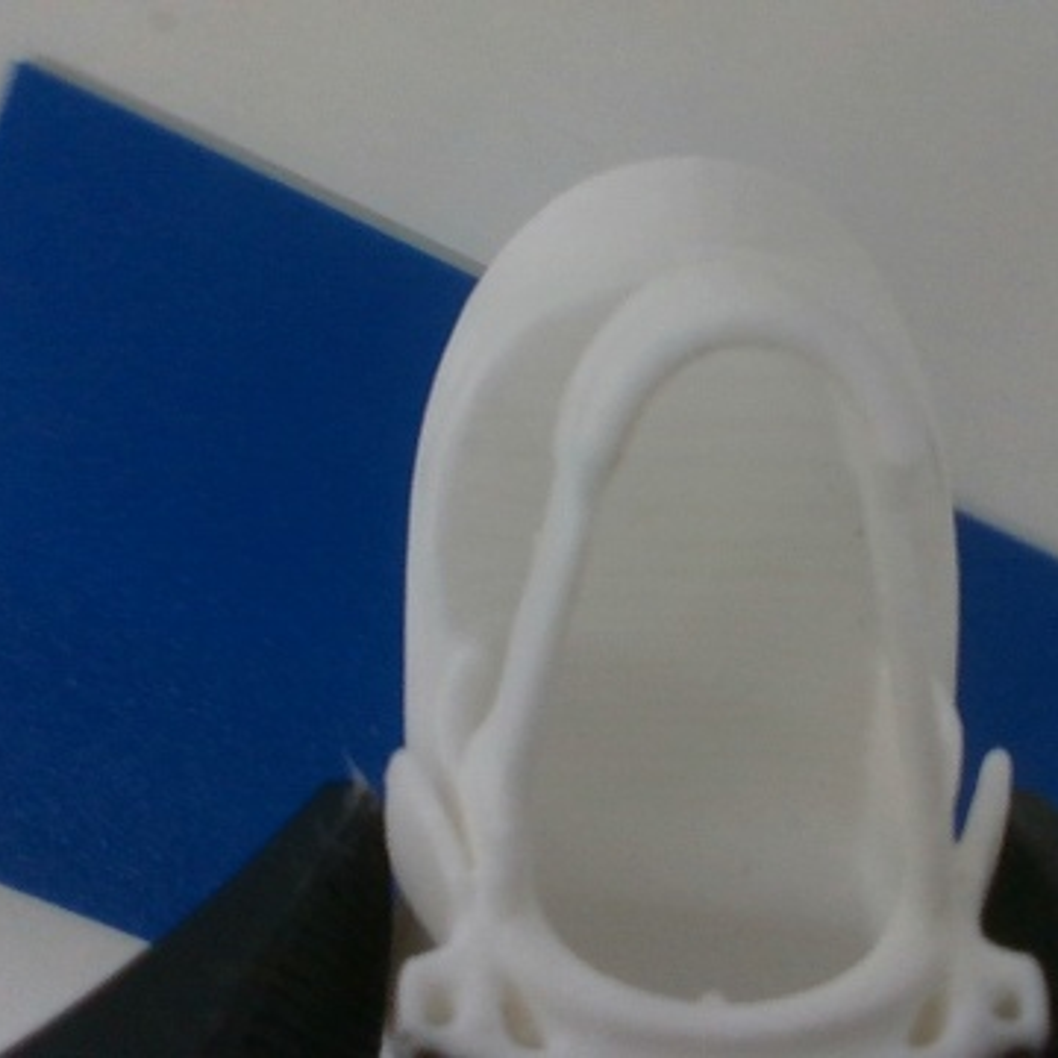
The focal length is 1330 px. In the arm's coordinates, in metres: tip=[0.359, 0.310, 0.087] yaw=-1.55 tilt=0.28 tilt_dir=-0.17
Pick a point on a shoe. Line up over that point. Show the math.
Shoe: pixel (689, 630)
Going straight down, the gripper lands at: (668, 880)
Gap right in the image ≈ 0.002 m
Gap up in the image ≈ 0.021 m
Image right, in the arm's axes = (cos(yaw), sin(yaw)) = (cos(-1.55), sin(-1.55)) = (0.021, -1.000)
Image up, in the arm's axes = (-sin(yaw), cos(yaw)) = (1.000, 0.021)
Move = gap right × image right + gap up × image up = 0.002 × (0.021, -1.000) + 0.021 × (1.000, 0.021) = (0.021, -0.002) m
Goal = tip + move = (0.359, 0.310) + (0.021, -0.002) = (0.380, 0.308) m
Distance to move = √(0.021² + (-0.002)²) = 0.021 m
Lined up before moving (within 0.02 m)? 0.021 ≥ 0.02, so no
